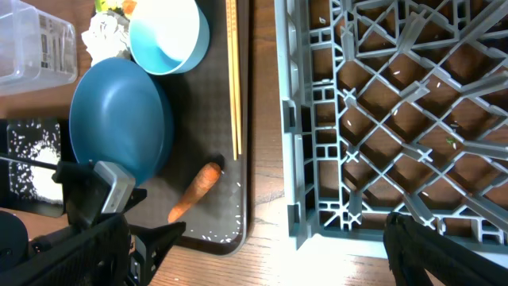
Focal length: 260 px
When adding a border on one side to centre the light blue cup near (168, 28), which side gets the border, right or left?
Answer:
Left
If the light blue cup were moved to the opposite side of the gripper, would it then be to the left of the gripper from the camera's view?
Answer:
No
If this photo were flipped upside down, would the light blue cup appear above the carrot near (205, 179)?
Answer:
No
